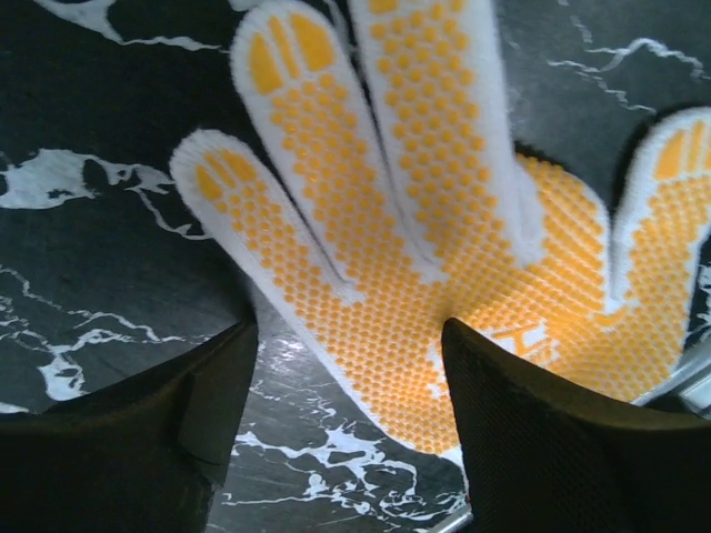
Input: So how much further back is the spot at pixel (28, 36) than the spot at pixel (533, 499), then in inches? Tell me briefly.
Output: Approximately 0.9in.
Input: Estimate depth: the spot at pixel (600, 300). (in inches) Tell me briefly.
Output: It's roughly 5.7in from the lens.
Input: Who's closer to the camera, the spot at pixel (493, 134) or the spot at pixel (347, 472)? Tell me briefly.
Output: Looks like the spot at pixel (493, 134).
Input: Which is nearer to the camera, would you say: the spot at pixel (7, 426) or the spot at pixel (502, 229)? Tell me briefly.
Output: I'd say the spot at pixel (7, 426).
